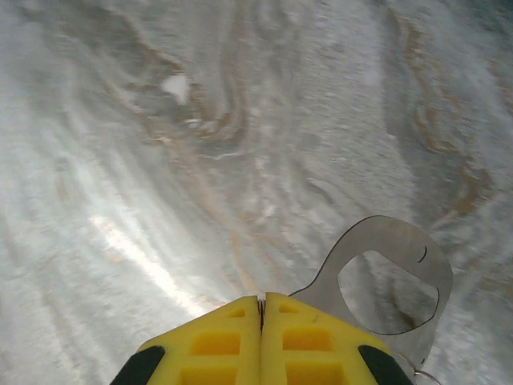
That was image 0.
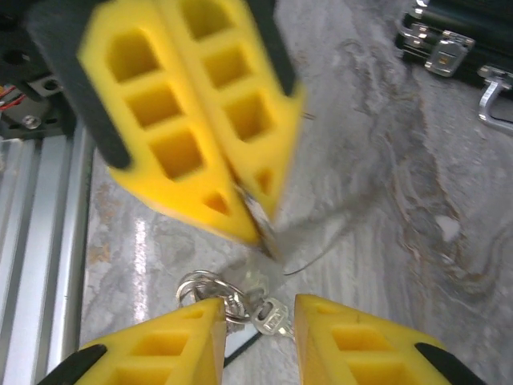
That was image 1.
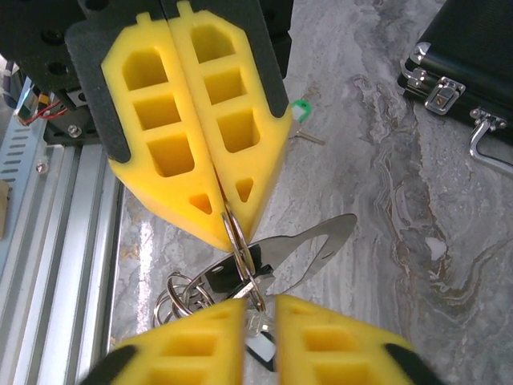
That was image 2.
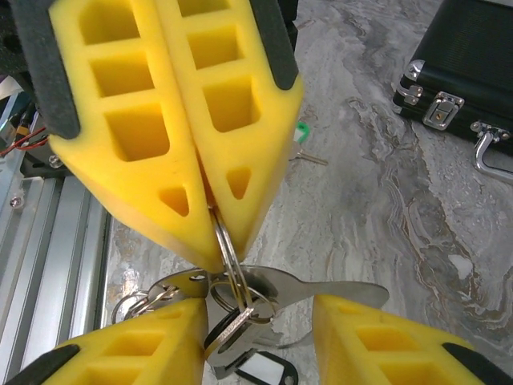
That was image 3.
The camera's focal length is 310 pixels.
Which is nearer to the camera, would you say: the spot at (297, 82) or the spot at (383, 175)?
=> The spot at (297, 82) is closer.
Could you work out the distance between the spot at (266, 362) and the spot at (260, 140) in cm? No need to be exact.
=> Looks like 20 cm.
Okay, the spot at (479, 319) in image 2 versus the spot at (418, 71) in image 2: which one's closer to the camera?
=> The spot at (479, 319) in image 2 is closer.
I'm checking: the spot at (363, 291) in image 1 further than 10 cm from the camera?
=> yes
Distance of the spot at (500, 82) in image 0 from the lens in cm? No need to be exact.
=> Around 19 cm.
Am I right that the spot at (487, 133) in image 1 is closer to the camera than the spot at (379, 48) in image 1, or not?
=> yes
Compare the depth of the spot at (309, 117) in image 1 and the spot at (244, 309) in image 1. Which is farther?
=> Farther: the spot at (309, 117) in image 1
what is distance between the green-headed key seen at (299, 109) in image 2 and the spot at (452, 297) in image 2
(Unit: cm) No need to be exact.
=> Close to 24 cm.
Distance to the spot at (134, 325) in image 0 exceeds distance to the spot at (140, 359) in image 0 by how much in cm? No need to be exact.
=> My estimate is 16 cm.
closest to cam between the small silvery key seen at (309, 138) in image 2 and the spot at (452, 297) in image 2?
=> Closer: the spot at (452, 297) in image 2
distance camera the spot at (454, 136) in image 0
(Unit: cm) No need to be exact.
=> Around 19 cm.
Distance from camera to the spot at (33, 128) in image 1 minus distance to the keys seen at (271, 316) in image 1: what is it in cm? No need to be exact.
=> Something like 7 cm.
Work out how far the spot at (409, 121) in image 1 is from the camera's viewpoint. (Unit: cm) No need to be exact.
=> 30 cm from the camera.
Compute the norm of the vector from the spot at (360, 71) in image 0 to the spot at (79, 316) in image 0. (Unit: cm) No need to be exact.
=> It comes to 25 cm.
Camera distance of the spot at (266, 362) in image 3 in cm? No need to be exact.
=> The spot at (266, 362) in image 3 sits about 22 cm away.
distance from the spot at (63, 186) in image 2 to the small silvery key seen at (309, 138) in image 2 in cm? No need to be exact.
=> Straight line: 26 cm.
